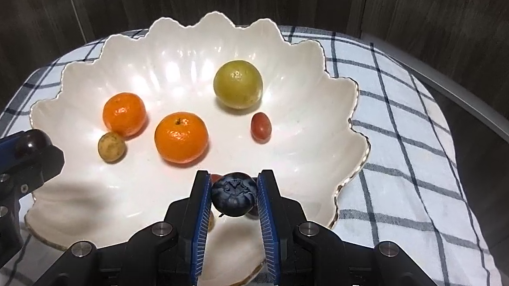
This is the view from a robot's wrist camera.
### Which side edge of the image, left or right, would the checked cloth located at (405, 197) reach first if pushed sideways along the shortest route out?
right

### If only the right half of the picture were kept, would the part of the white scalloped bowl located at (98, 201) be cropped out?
yes

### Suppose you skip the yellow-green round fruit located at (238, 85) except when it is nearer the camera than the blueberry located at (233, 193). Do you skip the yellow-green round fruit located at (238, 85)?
yes

